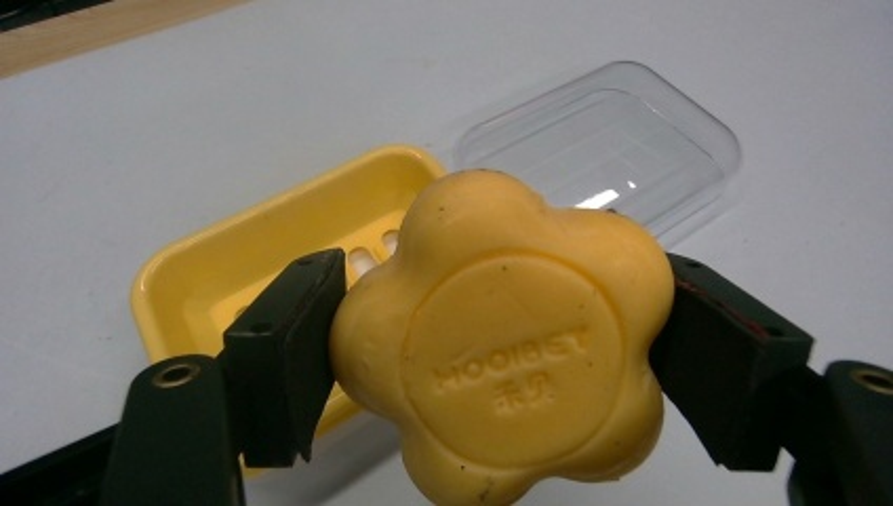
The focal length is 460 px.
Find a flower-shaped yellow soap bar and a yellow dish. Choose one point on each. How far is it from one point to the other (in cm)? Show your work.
Flower-shaped yellow soap bar: pixel (498, 327), depth ~ 7.1 cm
Yellow dish: pixel (203, 279), depth ~ 18.3 cm
Offset in the image plane ~ 10.6 cm
Depth offset = 18.3 - 7.1 = 11.2 cm
Total distance = sqrt(offset in the image plane**2 + depth offset**2) = sqrt(10.6**2 + 11.2**2) = 15.4 cm
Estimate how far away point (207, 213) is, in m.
0.224
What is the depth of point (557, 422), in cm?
7.3
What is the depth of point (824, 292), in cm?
20.8
